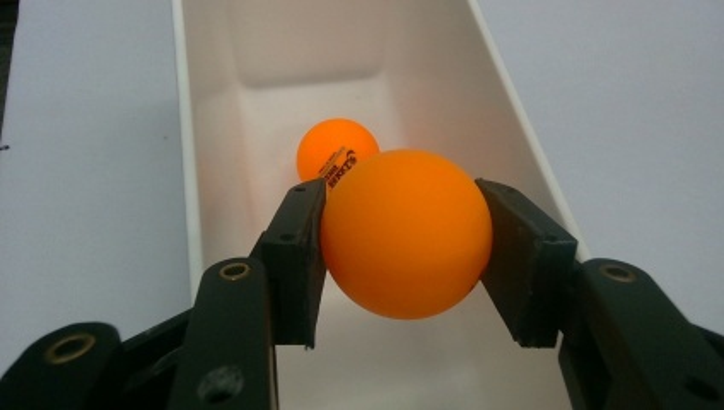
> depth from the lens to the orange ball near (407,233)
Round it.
8 cm
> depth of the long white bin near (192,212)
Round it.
9 cm
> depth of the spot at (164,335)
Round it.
7 cm
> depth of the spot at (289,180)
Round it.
20 cm
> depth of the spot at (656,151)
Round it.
23 cm
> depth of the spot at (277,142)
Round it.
20 cm
